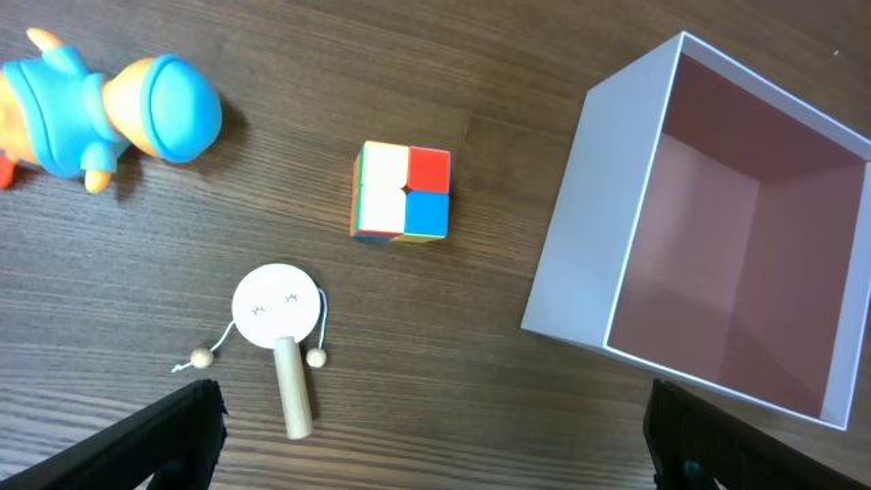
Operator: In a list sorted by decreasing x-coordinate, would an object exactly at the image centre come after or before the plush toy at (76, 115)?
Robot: before
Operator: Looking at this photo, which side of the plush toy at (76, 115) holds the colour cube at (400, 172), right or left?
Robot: right
